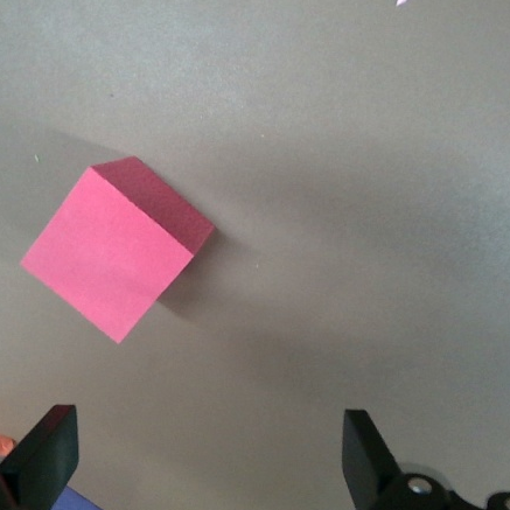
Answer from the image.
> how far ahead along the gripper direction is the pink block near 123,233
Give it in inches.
1.6 inches
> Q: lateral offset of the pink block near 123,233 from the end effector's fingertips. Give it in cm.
4.1 centimeters left
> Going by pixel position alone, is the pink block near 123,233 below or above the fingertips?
above
